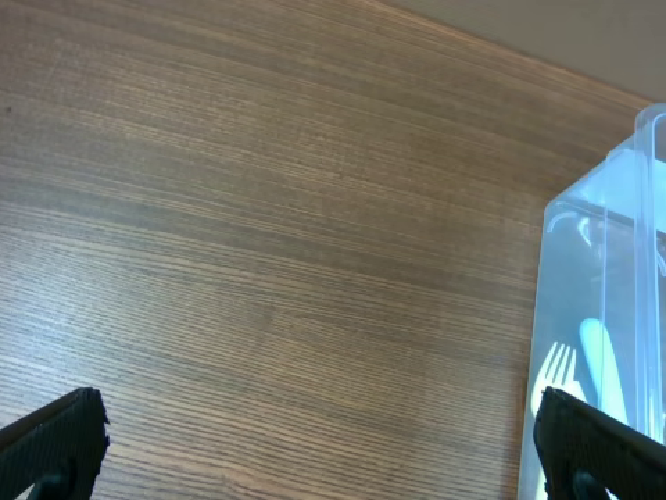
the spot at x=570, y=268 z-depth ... 321 millimeters
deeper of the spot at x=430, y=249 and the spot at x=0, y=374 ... the spot at x=430, y=249
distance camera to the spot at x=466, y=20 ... 379 millimeters
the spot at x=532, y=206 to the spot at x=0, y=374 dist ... 349 millimeters
